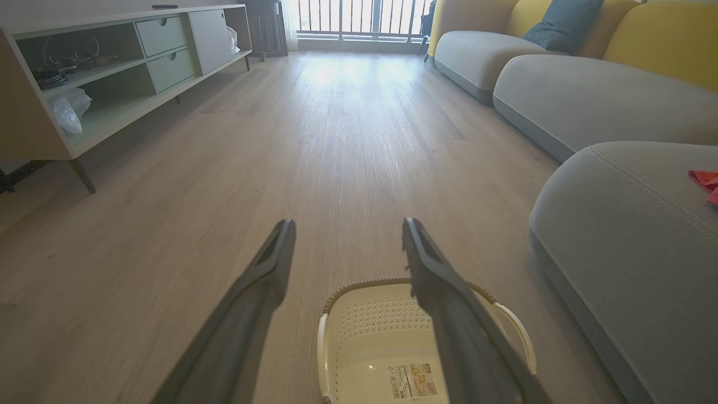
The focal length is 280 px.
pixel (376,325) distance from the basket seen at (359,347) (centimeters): 5.0
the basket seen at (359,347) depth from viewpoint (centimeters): 51.8
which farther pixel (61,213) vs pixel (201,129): pixel (201,129)
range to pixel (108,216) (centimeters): 81.6
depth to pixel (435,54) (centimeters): 248.4
